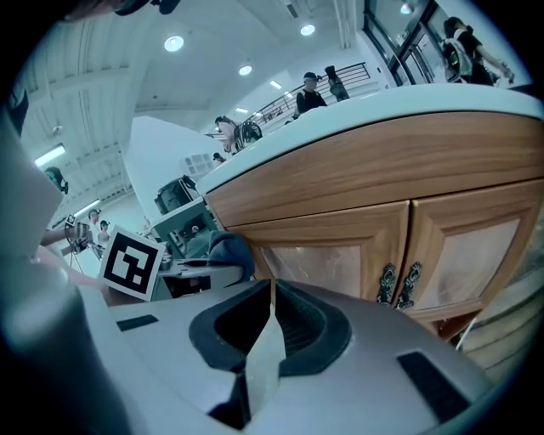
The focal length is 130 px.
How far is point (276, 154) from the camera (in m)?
0.127
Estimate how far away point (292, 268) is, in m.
0.217
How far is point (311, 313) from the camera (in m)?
0.061
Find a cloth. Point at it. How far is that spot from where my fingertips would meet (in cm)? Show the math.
Where the fingertips would meet: pixel (264, 277), depth ≈ 10.7 cm
Cloth: pixel (229, 250), depth ≈ 20.0 cm
Ahead = object depth - fingertip depth = 20.0 - 10.7 = 9.3 cm
Right of the fingertips ≈ -6.3 cm
Down from the fingertips ≈ 0.1 cm
Straight-line distance = √(ahead² + right² + down²) = √(9.3² + (-6.3)² + 0.1²) = 11.2 cm
